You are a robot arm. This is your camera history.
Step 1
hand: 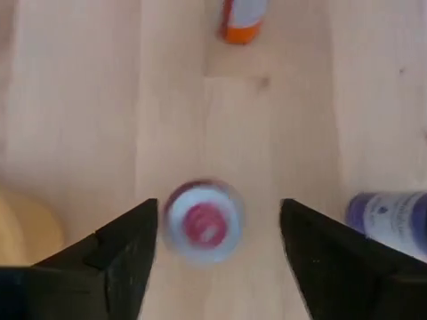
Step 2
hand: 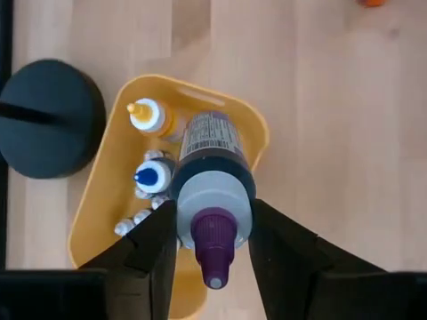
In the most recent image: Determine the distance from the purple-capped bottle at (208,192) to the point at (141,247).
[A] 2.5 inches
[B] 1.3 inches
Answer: [B]
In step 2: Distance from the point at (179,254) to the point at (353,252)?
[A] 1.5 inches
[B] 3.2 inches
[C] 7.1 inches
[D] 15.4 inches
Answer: [C]
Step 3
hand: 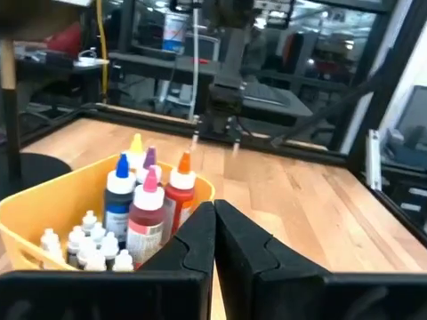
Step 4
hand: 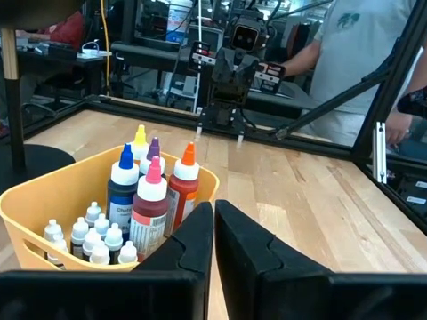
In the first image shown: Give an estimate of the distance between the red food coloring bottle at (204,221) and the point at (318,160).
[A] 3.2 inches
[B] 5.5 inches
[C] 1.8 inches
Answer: [B]
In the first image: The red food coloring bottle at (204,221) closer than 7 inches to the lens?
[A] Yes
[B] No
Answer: [A]
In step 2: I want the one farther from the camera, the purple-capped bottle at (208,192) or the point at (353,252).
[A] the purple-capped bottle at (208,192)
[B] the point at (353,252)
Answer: [B]
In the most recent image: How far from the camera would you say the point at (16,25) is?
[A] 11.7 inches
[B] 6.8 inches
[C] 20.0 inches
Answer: [A]
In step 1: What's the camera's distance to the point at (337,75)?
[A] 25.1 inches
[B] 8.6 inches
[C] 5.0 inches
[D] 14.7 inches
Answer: [B]
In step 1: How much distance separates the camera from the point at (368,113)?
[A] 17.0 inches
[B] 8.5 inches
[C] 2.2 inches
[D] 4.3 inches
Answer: [B]
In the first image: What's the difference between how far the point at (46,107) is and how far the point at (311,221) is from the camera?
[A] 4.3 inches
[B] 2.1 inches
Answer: [A]
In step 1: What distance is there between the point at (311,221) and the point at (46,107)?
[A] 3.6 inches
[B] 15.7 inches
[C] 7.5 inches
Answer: [C]
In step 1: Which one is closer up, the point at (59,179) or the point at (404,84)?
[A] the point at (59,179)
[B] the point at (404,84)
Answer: [A]
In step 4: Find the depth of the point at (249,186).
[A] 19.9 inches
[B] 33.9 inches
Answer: [A]
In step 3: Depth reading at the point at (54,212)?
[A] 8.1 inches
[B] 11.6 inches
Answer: [B]
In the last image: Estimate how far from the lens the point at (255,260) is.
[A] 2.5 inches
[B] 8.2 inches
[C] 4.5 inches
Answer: [A]
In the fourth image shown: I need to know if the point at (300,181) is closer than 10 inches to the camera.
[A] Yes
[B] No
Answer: [B]
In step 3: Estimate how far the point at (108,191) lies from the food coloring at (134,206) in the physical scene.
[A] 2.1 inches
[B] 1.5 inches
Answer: [B]
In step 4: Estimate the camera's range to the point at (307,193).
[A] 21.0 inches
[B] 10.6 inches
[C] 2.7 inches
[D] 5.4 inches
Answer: [A]
